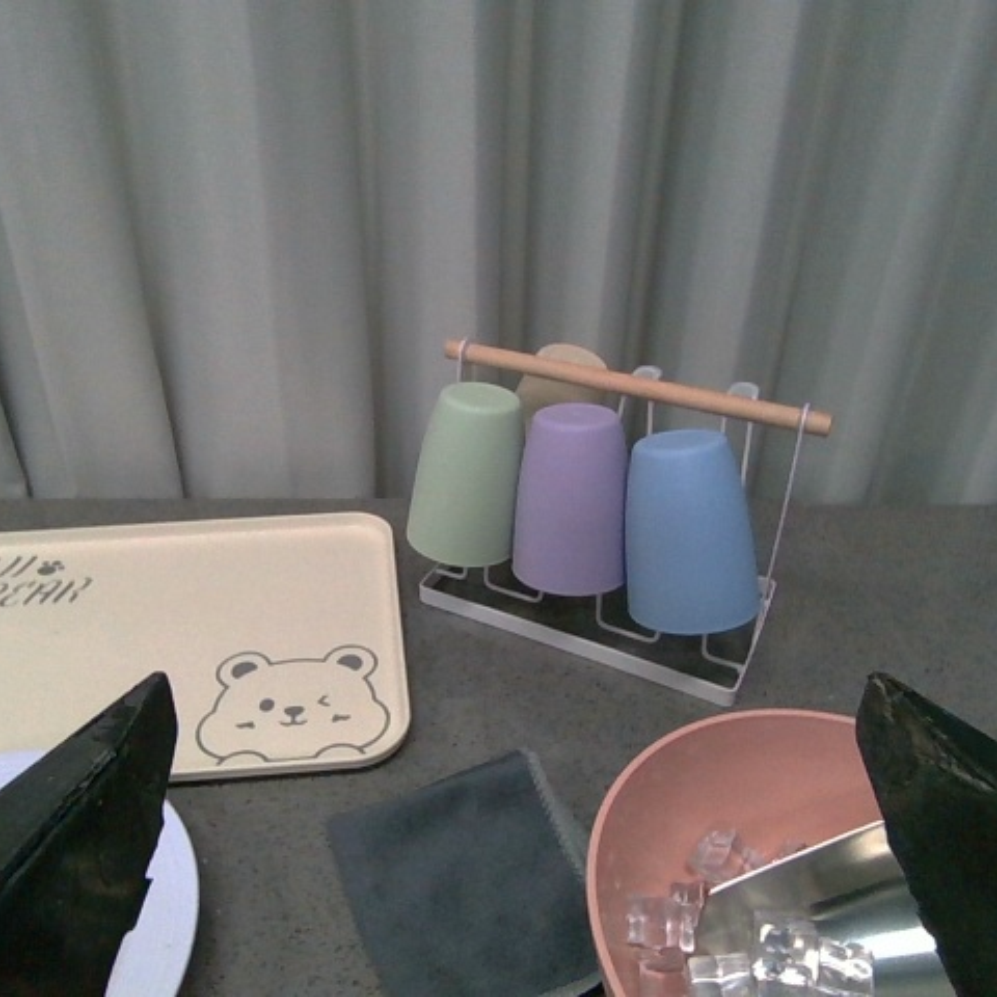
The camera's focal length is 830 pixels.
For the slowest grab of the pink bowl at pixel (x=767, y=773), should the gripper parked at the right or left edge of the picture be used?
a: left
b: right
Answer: a: left
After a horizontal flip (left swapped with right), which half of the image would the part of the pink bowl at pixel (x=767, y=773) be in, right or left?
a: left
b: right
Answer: a: left
